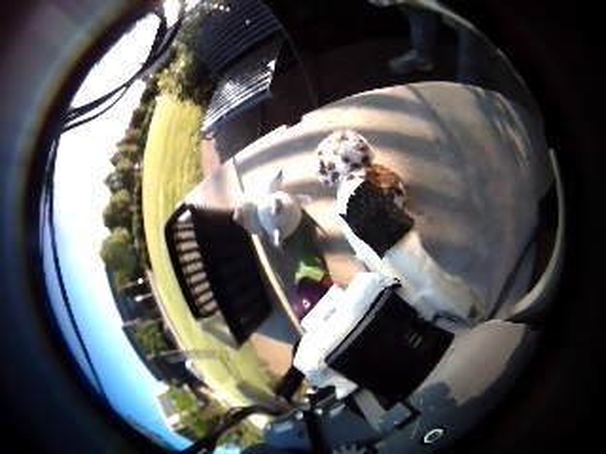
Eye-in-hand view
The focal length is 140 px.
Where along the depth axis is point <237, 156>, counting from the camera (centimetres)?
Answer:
35.4 cm
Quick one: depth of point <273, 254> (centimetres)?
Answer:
32.4 cm
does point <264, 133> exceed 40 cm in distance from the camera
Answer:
yes
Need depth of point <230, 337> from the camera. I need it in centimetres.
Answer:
28.7 cm
